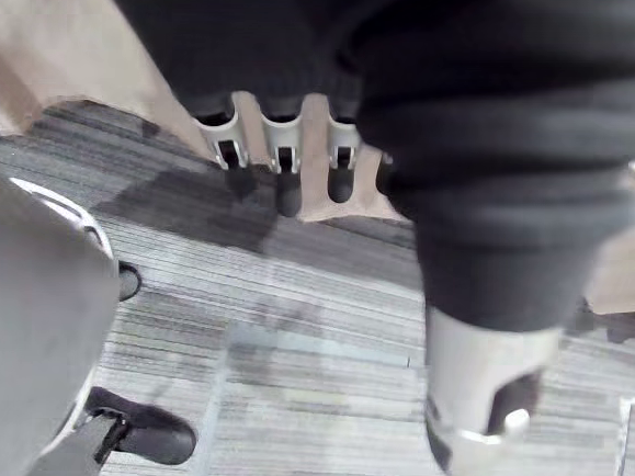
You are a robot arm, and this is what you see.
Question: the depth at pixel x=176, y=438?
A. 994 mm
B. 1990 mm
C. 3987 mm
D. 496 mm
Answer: D

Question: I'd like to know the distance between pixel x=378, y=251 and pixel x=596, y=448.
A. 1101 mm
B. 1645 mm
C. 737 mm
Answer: C

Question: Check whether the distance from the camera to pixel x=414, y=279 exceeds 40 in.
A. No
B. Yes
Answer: A

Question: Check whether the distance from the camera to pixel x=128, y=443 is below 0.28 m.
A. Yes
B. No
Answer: B

